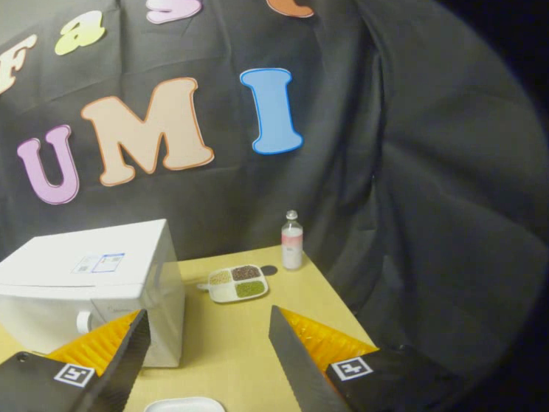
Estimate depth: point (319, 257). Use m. Somewhere near 0.871 meters.
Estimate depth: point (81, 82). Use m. Somewhere near 0.443 meters.
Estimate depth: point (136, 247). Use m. Somewhere near 0.358 meters.
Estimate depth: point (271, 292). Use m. Somewhere near 0.578 meters.
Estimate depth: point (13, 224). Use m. Somewhere near 0.491 meters.
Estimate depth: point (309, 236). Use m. Somewhere near 0.824 meters.
